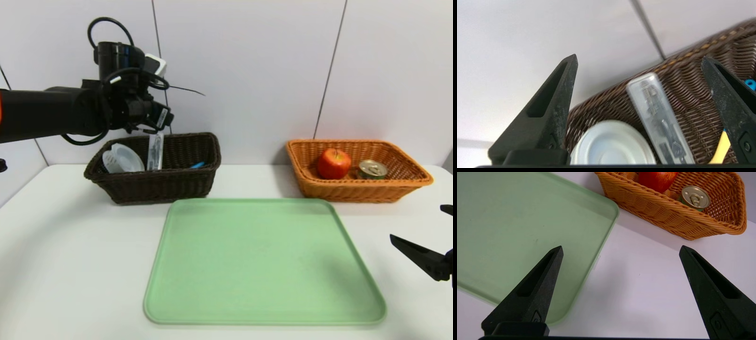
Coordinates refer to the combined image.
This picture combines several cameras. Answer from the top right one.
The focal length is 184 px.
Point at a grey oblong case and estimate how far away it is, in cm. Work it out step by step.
Location: (659, 119)
Opposite edges: (645, 129), (674, 115)
Span in pixels = √((674 − 645)² + (129 − 115)²) = 32 px
Actual span ≈ 3.8 cm
Depth = focal length × actual span / span in pixels = 184 × 3.8 / 32 = 21.8 cm
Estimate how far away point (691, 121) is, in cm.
26.7
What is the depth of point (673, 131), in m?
0.213
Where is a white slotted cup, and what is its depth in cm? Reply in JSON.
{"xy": [611, 145], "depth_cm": 23.9}
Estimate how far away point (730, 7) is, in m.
0.183
